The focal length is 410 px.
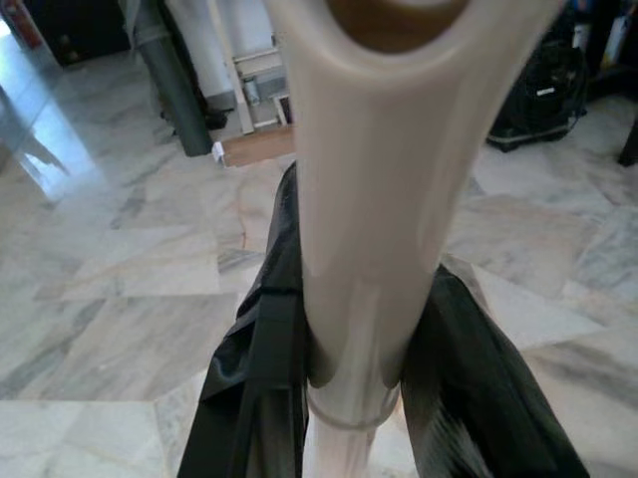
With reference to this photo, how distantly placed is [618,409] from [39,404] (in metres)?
1.192

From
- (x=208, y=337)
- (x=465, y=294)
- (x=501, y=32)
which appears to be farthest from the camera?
(x=208, y=337)

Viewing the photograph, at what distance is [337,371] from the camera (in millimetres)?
77

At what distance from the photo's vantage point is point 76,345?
1022 millimetres

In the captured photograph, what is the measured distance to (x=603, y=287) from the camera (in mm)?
916

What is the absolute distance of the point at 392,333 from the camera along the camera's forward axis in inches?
2.71

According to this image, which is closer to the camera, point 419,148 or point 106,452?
point 419,148

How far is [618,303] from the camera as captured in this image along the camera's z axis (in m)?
0.884

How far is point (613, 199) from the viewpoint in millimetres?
1114

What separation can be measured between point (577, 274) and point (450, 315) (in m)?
1.053

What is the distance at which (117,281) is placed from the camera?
1171mm

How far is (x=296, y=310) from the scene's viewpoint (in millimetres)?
70

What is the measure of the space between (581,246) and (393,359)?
112.5 centimetres

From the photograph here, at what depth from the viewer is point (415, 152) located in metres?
0.061

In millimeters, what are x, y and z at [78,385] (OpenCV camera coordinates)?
(-561, 337, 931)

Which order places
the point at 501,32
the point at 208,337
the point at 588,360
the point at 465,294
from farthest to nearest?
the point at 208,337, the point at 588,360, the point at 465,294, the point at 501,32

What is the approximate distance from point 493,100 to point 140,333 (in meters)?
1.099

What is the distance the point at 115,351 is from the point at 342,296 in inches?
42.87

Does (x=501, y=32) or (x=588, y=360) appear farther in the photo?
(x=588, y=360)

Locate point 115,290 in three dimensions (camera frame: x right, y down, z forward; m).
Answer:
(-0.585, 0.144, 1.144)

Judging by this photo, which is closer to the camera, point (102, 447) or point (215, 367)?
point (215, 367)

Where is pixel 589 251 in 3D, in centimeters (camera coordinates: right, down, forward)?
(65.4, 3.0, 99.4)

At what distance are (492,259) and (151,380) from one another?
0.862m
